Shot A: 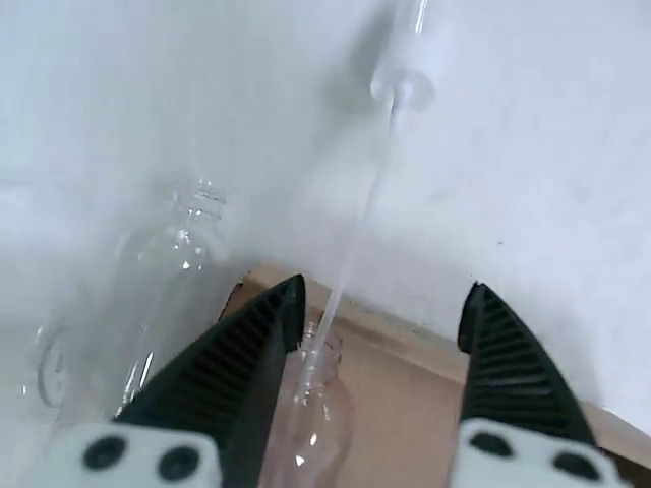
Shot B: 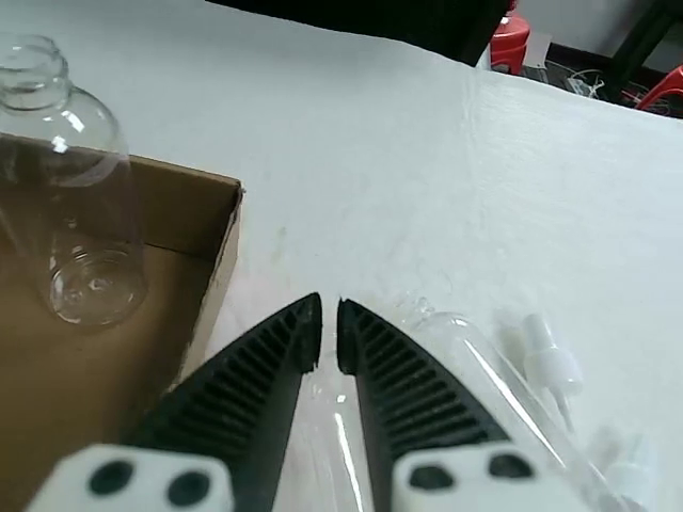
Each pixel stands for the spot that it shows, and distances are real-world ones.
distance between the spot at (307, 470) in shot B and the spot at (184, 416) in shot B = 117 mm.
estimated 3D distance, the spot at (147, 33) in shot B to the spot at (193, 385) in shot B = 363 mm.
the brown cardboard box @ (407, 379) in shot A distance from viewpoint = 198 mm.
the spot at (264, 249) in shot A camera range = 193 mm.
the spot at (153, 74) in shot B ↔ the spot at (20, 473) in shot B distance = 269 mm.
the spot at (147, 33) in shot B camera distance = 373 mm.
